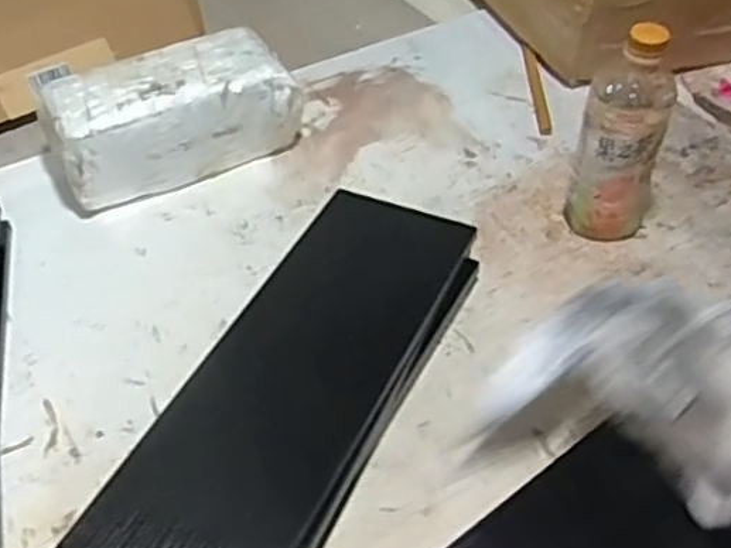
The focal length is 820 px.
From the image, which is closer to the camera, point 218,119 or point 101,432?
point 101,432

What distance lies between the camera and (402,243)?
0.73 meters

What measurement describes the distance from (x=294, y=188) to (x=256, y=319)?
0.22 m

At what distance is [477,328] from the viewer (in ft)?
2.31

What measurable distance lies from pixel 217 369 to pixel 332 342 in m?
0.11

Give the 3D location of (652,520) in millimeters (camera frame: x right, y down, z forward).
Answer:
(176, 152, 507)

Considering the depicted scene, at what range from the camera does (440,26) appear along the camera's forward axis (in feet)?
3.46

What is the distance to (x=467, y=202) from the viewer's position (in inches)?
32.20

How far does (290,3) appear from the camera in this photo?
1.12 m

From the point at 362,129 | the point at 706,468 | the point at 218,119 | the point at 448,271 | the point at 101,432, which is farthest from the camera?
the point at 362,129

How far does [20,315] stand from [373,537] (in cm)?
38.6

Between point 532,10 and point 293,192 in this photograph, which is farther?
point 532,10

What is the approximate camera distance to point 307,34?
107.9 cm

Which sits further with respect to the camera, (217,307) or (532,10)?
(532,10)

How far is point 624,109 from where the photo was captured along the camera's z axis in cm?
67.3

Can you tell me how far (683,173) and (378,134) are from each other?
12.68 inches

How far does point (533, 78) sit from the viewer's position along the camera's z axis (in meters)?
0.98

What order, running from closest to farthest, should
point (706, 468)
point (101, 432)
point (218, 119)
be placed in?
point (706, 468) → point (101, 432) → point (218, 119)

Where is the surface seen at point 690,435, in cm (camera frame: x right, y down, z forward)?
(18.1, 9.0, 45.9)

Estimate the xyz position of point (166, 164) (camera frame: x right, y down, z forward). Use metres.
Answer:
(-0.198, -0.109, 0.809)

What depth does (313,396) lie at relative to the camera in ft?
2.18

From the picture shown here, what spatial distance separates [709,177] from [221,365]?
0.53 metres

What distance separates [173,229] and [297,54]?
362mm
